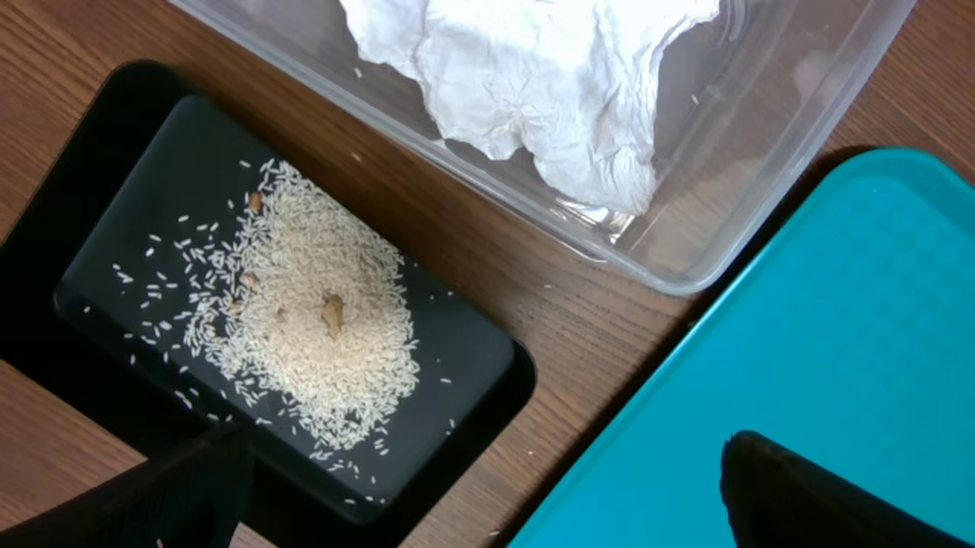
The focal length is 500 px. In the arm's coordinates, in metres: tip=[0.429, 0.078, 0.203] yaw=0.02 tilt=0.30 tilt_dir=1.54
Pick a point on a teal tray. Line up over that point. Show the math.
Teal tray: at (824, 358)
Spot straight below the gripper: (483, 279)
Error right in the image ≈ 0.214 m
Error up in the image ≈ -0.048 m
Image right, in the arm's axes = (cos(yaw), sin(yaw)) = (cos(0.02), sin(0.02)) = (1.000, 0.020)
Image up, in the arm's axes = (-sin(yaw), cos(yaw)) = (-0.020, 1.000)
Move = error right · image right + error up · image up = 0.214 · (1.000, 0.020) + (-0.048) · (-0.020, 1.000) = (0.215, -0.044) m
Target = tip + move = (0.429, 0.078) + (0.215, -0.044) = (0.644, 0.034) m
Distance to move = √(0.215² + (-0.044)²) = 0.219 m
Lined up before the move (within 0.02 m)? 0.219 ≥ 0.02, so no
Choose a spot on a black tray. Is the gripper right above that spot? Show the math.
Black tray: at (63, 343)
Spot straight below the gripper: (483, 279)
Error right in the image ≈ -0.263 m
Error up in the image ≈ -0.042 m
Image right, in the arm's axes = (cos(yaw), sin(yaw)) = (cos(0.02), sin(0.02)) = (1.000, 0.020)
Image up, in the arm's axes = (-sin(yaw), cos(yaw)) = (-0.020, 1.000)
Move = error right · image right + error up · image up = -0.263 · (1.000, 0.020) + (-0.042) · (-0.020, 1.000) = (-0.262, -0.047) m
Target = tip + move = (0.429, 0.078) + (-0.262, -0.047) = (0.167, 0.031) m
Distance to move = √((-0.262)² + (-0.047)²) = 0.266 m
Lined up (within 0.02 m)? 0.266 ≥ 0.02, so no
